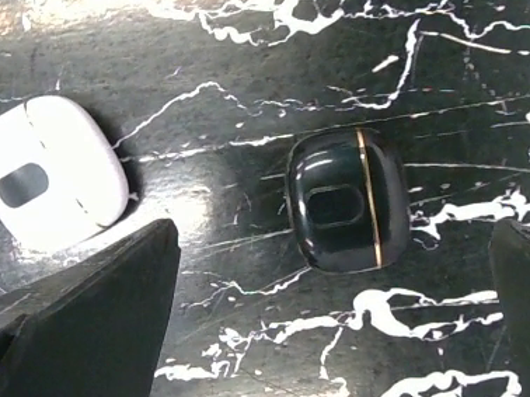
Left or right: where is the white charging case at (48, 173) relative to the jaws?
Answer: The answer is left.
Give the distance from the end effector fingertips to the small glossy black block. Round it.
Answer: approx 5 centimetres
How far ahead of the fingertips is the white charging case, measured along the gripper's pointing direction? Round it.
Answer: Approx. 4 centimetres.
